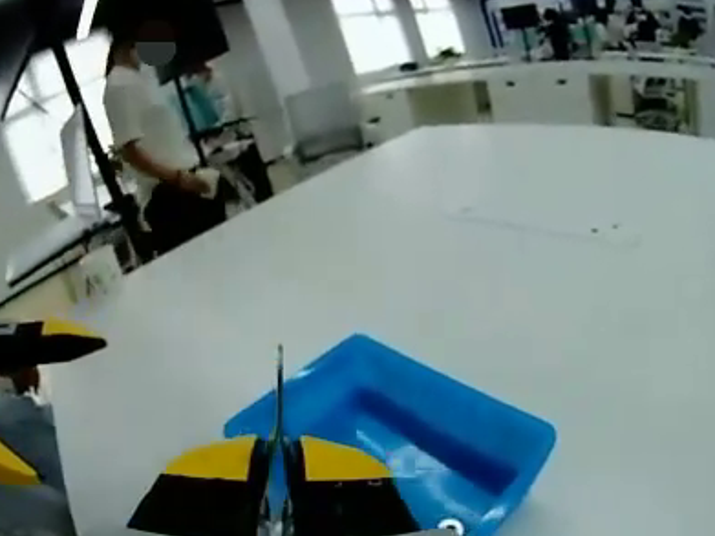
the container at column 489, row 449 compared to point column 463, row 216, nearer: the container at column 489, row 449
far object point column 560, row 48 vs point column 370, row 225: point column 560, row 48
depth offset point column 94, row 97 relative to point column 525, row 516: 297.1 centimetres
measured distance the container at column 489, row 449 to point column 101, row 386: 39.8 centimetres
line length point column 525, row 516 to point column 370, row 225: 46.8 centimetres
